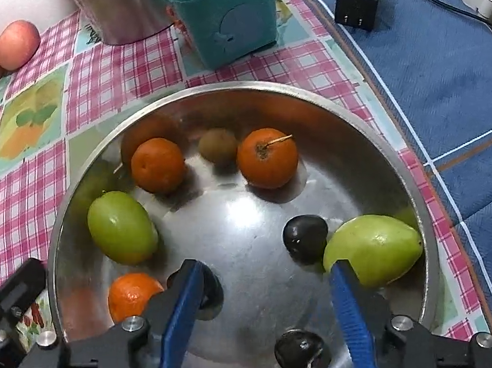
The dark round fruit at pixel column 304, row 234 has a depth from the camera of 16.1 centimetres.
Side to side, the width of the dark round fruit at pixel column 304, row 234 is about 2.4 centimetres.
The camera's distance to the bowl at pixel column 217, row 221 comes out to 19.0 centimetres.
